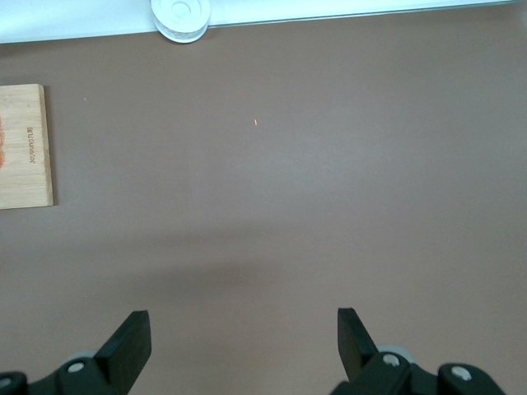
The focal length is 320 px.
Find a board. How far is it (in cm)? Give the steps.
Pixel: (25, 146)
Opposite edges: (26, 85), (26, 206)
Size in pixels = 206 - 85 = 121 px
Physical size: about 23.7 cm
Depth = focal length * physical size / size in pixels = 320 * 23.7 / 121 = 62.7 cm
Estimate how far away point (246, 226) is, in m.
0.634
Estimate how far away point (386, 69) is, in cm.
62.4
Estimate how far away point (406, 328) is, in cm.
63.7
